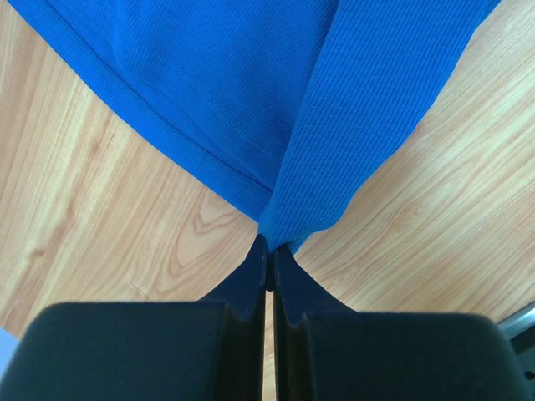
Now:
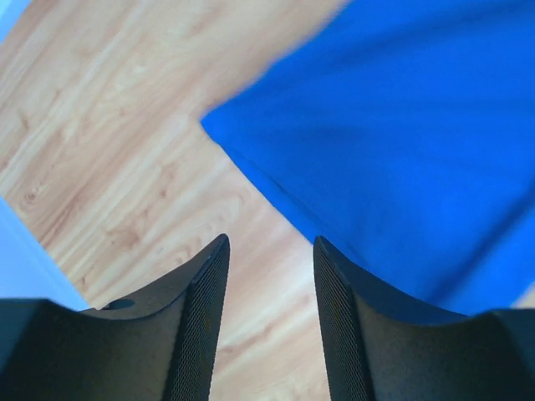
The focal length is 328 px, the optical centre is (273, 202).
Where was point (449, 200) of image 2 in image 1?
out of view
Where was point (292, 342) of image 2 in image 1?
[105, 216]
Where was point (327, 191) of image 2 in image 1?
out of view
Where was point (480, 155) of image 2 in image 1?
out of view
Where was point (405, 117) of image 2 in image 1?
out of view
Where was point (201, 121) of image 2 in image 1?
out of view
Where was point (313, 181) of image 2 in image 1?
out of view
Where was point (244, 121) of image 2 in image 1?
out of view
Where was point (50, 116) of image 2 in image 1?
out of view
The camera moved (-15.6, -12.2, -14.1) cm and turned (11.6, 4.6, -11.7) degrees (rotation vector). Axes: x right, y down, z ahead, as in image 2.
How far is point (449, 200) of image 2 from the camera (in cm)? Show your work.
Match in image 1: out of view, so can't triangulate
Depth by eye ≈ 29.6 cm
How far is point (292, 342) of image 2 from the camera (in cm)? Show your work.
Match in image 1: (105, 216)
Lens distortion: small
With the camera's turn undone = (105, 216) rotated by (-11.6, -4.6, 11.7) degrees = (60, 246)
Shift in x = 60 - 292 = -232 px
Pixels from centre = 60 - 273 = -213 px
Depth = (focal length × move right - pixels from centre × move ahead) / shift = (328 × (-15.6) - (-213) × (-14.1)) / (-232) = (-5116.8 - 3003.3) / (-232) = -8120.1 / (-232) = 35.0 cm
